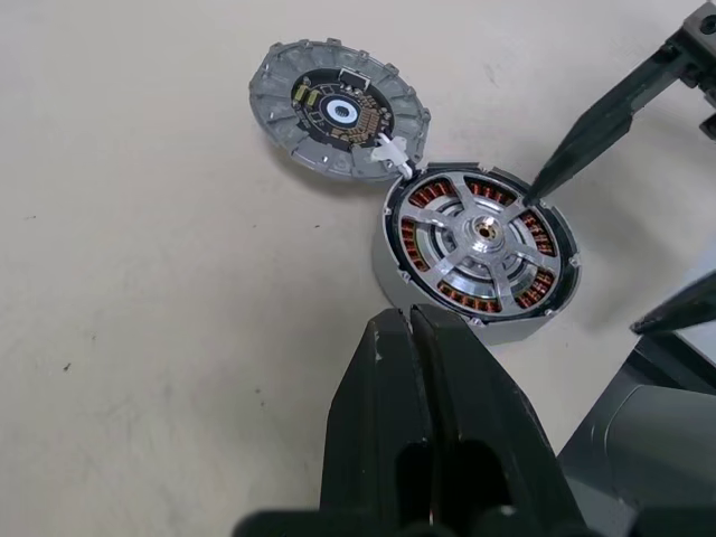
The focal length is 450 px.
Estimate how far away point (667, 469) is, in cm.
32.3
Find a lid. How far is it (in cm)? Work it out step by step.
Location: (339, 109)
Edges: (257, 72), (422, 150)
Apparent size = sqrt((422 - 257)^2 + (150 - 72)^2) = 183 px
Real size ≈ 9.0 cm
Depth = focal length * real size / apparent size = 450 * 9.0 / 183 = 22.1 cm
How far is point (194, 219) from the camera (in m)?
0.203
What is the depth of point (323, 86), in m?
0.228
